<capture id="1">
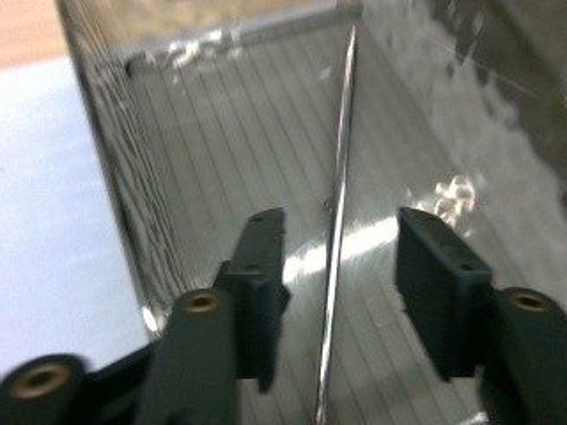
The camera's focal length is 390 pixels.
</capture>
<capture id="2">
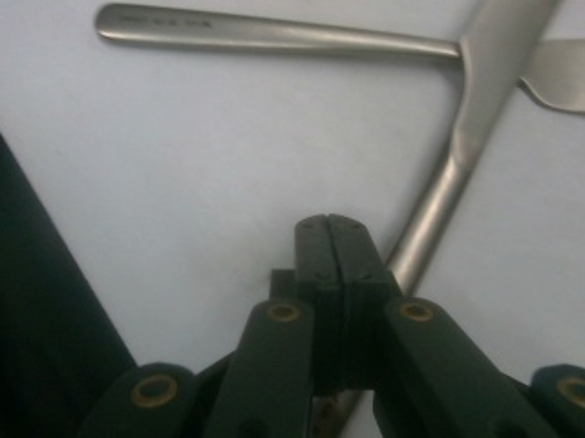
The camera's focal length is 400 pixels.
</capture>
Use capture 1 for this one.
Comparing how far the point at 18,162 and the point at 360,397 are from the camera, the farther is the point at 18,162.
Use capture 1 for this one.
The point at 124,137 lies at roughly 15.8cm from the camera.
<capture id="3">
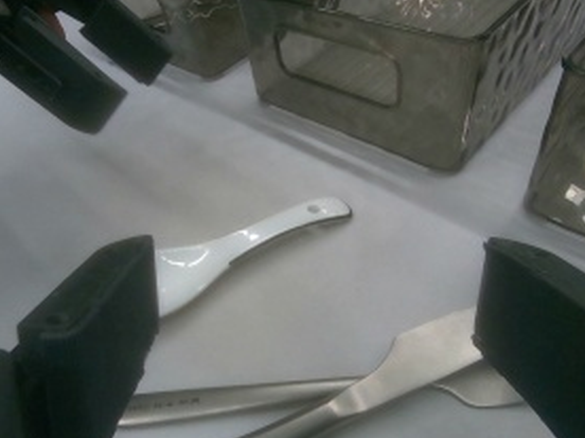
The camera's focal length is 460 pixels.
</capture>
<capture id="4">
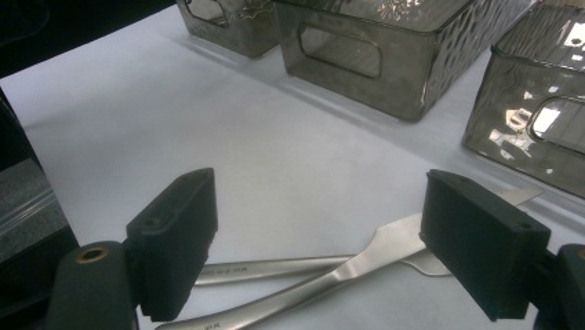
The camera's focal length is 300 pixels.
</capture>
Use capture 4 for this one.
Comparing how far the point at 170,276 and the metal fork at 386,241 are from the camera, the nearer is the point at 170,276.
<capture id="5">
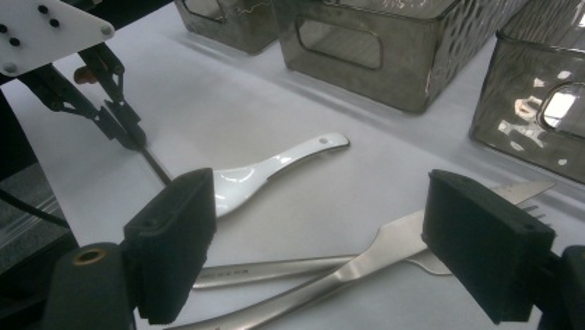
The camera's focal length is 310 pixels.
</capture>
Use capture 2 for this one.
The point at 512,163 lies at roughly 11.6cm from the camera.
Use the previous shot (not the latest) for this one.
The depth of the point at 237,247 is 19.4cm.
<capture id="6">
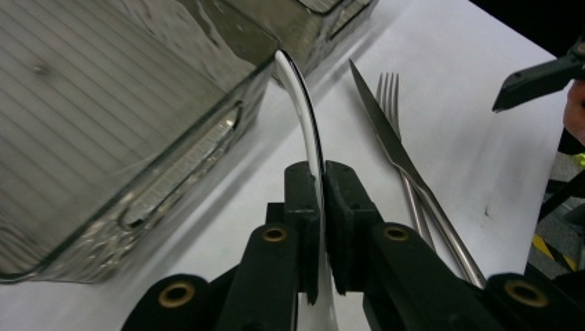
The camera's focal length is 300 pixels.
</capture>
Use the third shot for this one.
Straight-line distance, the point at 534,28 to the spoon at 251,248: 18.1cm.
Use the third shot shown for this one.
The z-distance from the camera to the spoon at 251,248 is 22.2cm.
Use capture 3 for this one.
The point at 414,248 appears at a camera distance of 22.1cm.
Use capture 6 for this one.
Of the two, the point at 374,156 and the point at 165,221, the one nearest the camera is the point at 165,221.
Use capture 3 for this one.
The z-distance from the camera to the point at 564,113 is 18.3cm.
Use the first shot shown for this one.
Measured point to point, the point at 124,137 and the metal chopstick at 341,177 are 10.1cm apart.
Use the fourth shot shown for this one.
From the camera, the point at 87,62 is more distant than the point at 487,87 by 22.5cm.
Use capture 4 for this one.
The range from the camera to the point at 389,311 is 15.6cm.
